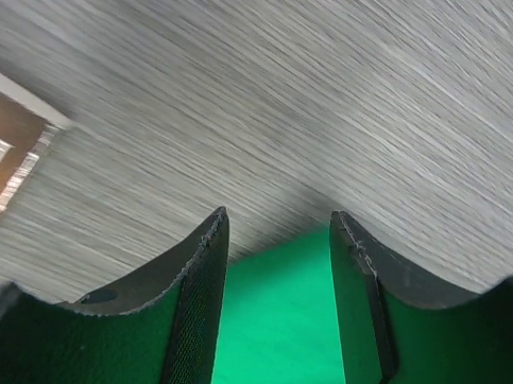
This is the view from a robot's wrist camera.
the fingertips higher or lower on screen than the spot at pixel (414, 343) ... higher
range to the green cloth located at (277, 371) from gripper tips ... 11 cm
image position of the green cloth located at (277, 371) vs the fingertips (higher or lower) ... lower
